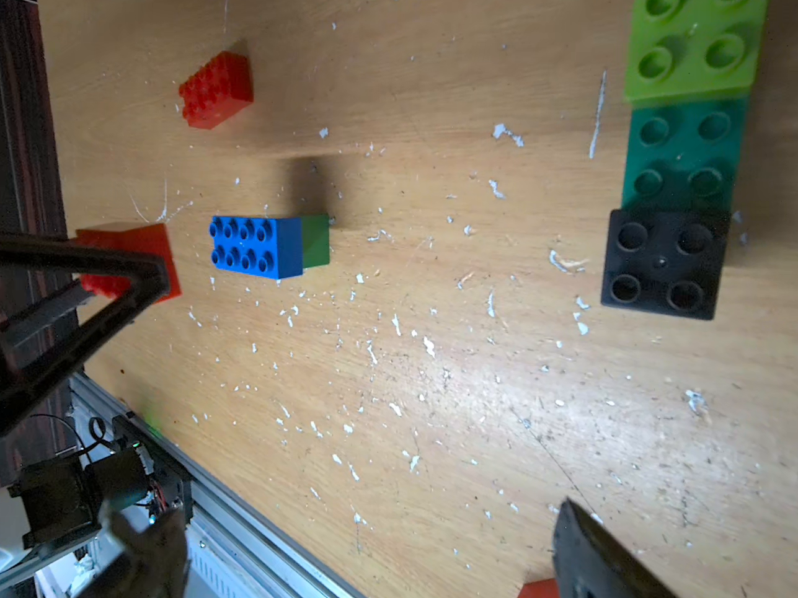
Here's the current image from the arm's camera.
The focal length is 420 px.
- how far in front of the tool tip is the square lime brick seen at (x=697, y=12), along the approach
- Roughly 7.7 centimeters.
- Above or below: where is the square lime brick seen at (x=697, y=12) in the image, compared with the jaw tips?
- In the image, the square lime brick seen at (x=697, y=12) is above the jaw tips.
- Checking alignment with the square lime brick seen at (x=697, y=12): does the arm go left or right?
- It's right for the square lime brick seen at (x=697, y=12).
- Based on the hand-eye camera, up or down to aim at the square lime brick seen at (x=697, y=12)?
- Move the hand up.
